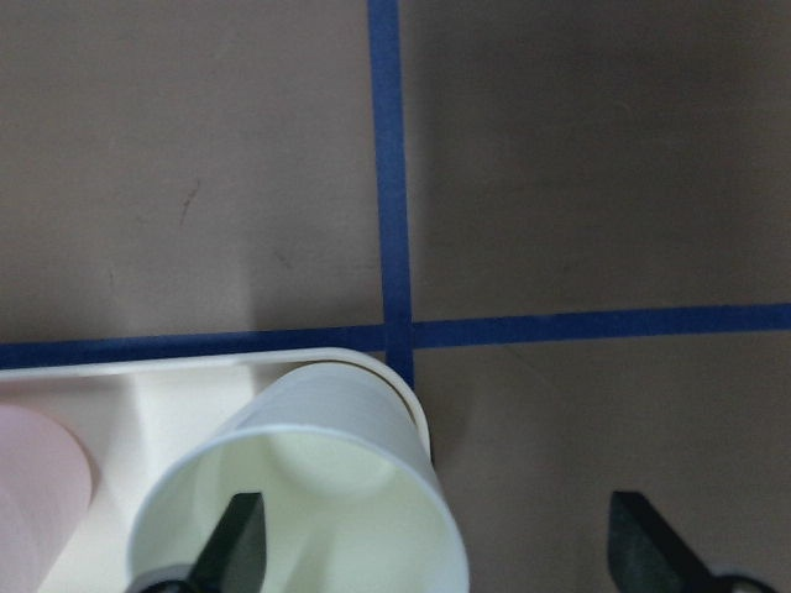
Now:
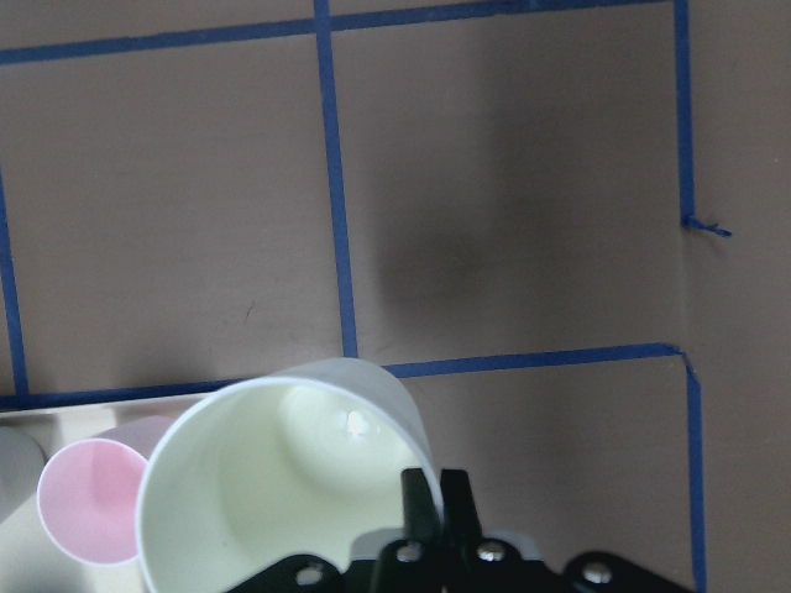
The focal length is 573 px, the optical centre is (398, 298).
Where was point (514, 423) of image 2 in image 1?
[703, 433]
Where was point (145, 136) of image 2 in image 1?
out of view
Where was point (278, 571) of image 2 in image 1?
on the gripper
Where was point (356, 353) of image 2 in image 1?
[408, 293]
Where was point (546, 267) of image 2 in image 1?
out of view
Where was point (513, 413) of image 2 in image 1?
[703, 415]
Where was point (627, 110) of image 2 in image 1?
out of view
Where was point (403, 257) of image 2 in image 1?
[515, 95]
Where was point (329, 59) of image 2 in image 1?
out of view
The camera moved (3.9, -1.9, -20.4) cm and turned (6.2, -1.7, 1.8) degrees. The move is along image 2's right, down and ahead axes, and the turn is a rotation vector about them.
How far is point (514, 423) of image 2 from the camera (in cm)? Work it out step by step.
Same point in image 1: (703, 433)
Lens distortion: small
Corrected for the turn = (703, 433) rotated by (-6.2, 1.7, -1.8) degrees = (741, 493)
Disparity in x = 741 - 514 = 227 px
Pixels from centre = 741 - 398 = 343 px
Depth = (focal length * move right - pixels from centre * move ahead) / disparity = (573 * 3.9 - 343 * (-20.4)) / 227 = (2234.7 - (-6997.2)) / 227 = 9231.9 / 227 = 40.7 cm
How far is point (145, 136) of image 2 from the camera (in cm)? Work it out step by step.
Same point in image 1: out of view, so can't triangulate
Depth by eye ~ 39.4 cm
